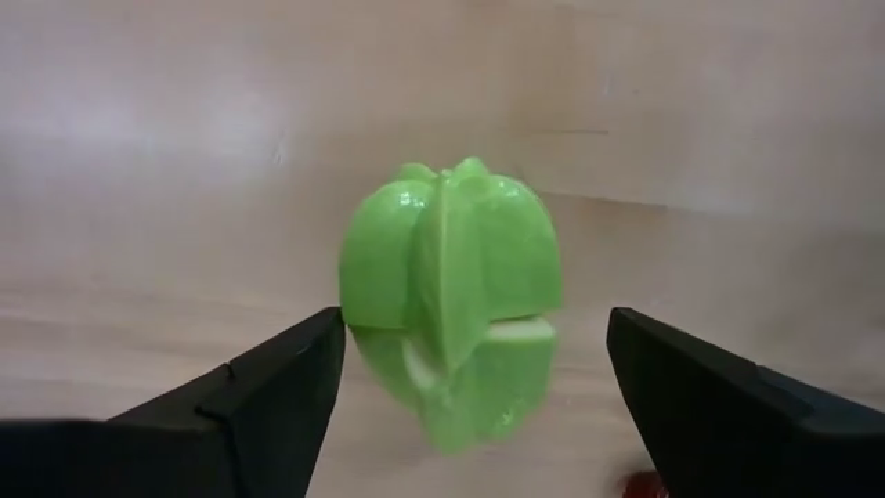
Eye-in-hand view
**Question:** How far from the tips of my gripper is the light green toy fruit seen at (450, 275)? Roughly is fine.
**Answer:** It measures 3 centimetres.

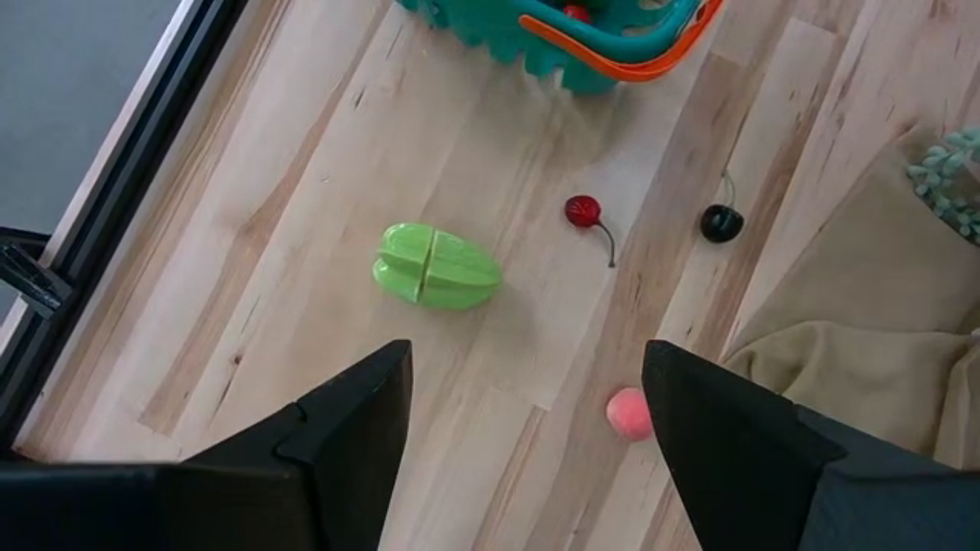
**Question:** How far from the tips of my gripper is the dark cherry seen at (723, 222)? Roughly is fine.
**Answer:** It measures 26 centimetres.

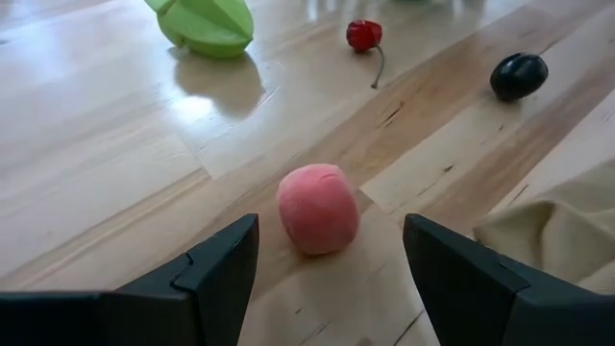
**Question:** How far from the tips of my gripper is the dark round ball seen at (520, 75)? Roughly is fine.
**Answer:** It measures 13 centimetres.

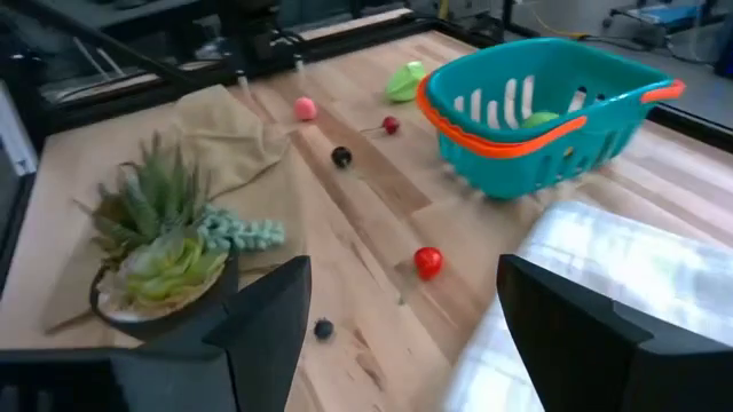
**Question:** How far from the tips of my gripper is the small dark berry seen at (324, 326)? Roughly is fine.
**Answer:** It measures 19 centimetres.

